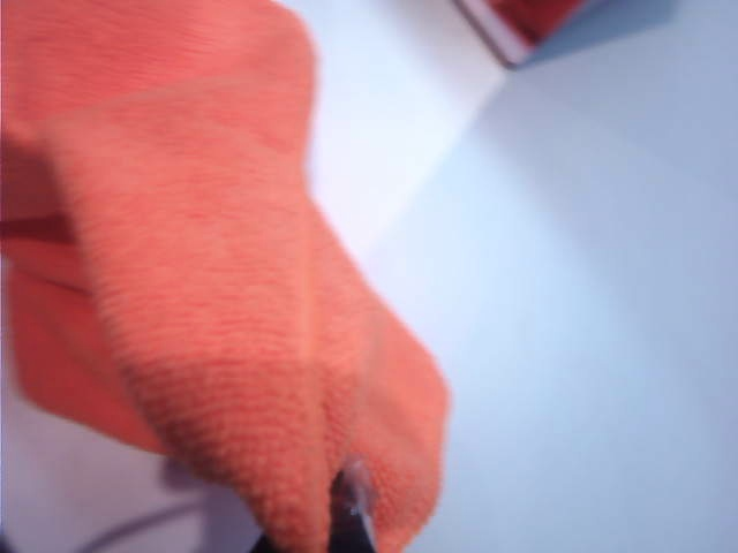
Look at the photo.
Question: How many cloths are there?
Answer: One cloth

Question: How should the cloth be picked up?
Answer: Pinch a fold of the fabric firmly and lift it slowly.

Question: Tell me how far into the scene the table near column 600, row 289 sits, measured from the camera. Give it in centimetres. Number only.
Answer: 28.6

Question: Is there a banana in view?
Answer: No, there is no banana in view.

